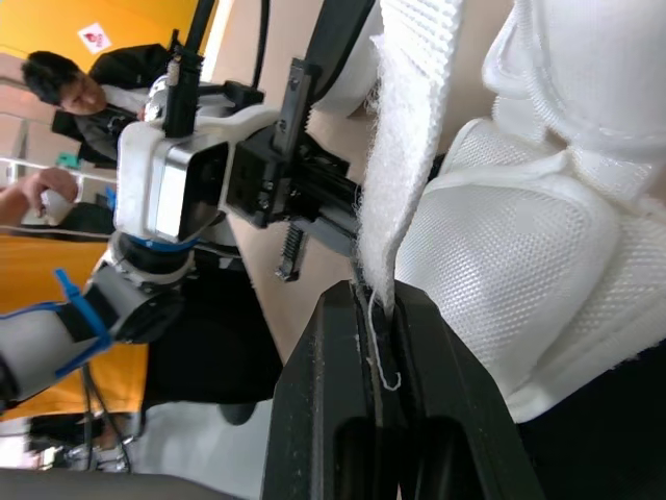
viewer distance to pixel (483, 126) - 17 cm.
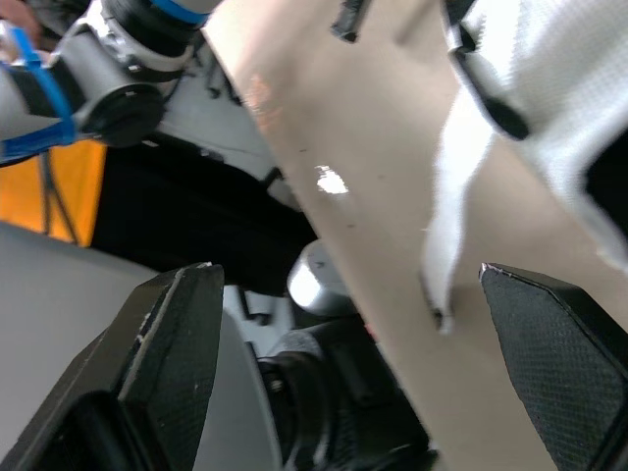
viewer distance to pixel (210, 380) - 8 cm.
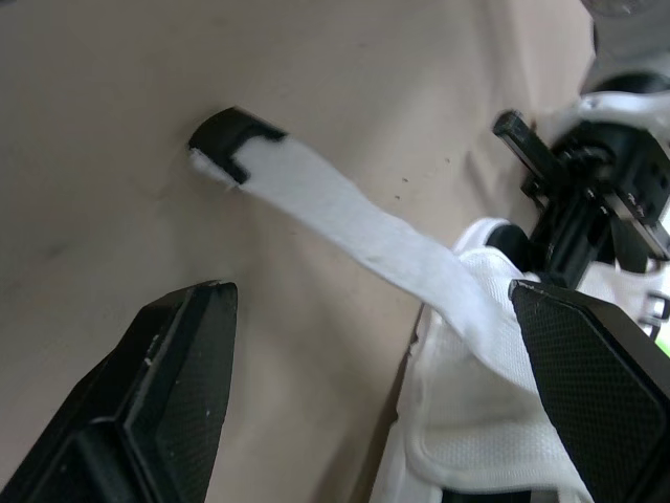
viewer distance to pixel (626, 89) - 20 cm.
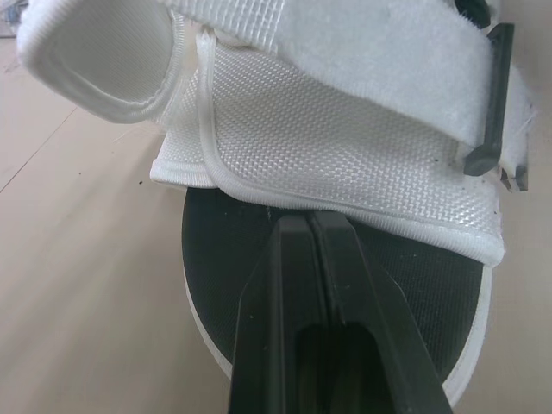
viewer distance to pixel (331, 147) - 9 cm.
